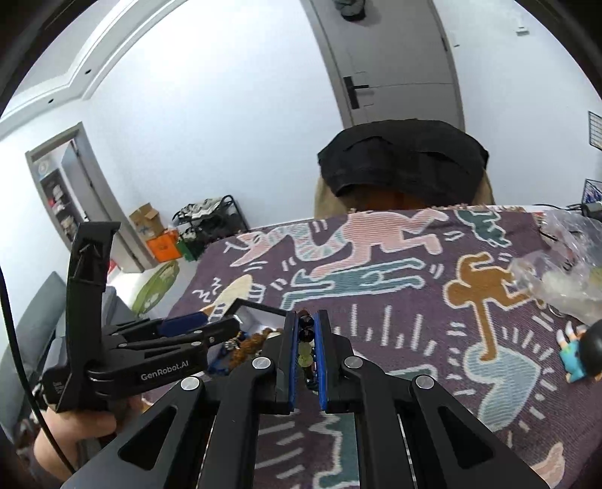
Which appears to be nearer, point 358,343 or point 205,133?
point 358,343

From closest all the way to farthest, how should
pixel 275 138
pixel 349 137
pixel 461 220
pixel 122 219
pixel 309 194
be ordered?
pixel 461 220, pixel 349 137, pixel 275 138, pixel 309 194, pixel 122 219

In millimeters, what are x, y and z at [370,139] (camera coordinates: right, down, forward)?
(178, -325, 553)

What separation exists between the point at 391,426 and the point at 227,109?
1.876 meters

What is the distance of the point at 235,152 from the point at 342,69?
1015mm

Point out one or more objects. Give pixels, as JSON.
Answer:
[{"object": "small black-haired figurine", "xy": [587, 352]}]

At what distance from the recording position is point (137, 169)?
5.929 ft

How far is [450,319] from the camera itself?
251mm

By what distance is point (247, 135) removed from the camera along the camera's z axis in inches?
59.84

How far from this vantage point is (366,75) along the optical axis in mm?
1108

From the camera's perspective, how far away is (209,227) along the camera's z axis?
6.202 ft

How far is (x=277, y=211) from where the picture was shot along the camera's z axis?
192.1 centimetres

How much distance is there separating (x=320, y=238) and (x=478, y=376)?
373 millimetres

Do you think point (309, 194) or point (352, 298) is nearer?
point (352, 298)

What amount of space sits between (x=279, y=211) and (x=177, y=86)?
1446 mm

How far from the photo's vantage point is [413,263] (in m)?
0.346

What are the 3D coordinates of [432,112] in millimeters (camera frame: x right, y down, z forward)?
(869, -998, 1165)

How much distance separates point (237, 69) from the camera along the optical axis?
1183mm
